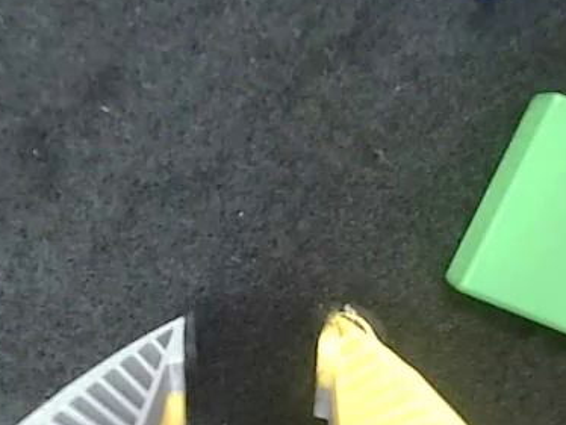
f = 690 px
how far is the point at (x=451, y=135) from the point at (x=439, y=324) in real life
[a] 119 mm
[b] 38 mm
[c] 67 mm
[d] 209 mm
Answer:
b
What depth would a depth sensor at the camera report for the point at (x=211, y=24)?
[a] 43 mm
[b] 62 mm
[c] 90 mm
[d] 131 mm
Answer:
d
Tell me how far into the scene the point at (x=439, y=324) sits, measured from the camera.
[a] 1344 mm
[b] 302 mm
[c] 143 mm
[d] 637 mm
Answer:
c
